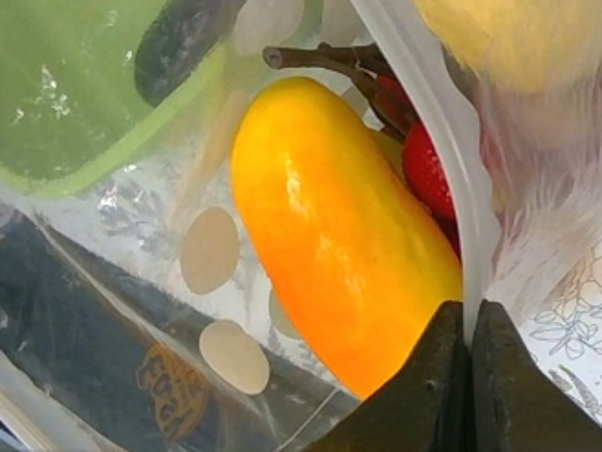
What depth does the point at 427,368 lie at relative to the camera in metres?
0.106

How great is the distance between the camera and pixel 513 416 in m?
0.087

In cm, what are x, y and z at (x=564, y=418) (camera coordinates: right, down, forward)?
(2.9, 2.2, 8.5)

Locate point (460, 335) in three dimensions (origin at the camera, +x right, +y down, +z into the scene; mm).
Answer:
(25, 17, 122)

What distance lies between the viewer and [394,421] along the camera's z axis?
8.9 cm

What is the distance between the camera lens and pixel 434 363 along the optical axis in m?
0.108

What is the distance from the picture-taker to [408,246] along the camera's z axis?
213 mm

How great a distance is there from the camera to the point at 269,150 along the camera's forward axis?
0.741 feet

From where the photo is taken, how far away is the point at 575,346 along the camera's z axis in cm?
34.3

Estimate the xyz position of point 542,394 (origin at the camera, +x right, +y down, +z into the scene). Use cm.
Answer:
(2.9, 2.1, 9.4)

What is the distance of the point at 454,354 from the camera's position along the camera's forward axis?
0.113 metres

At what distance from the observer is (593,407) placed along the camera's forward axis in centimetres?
34.1
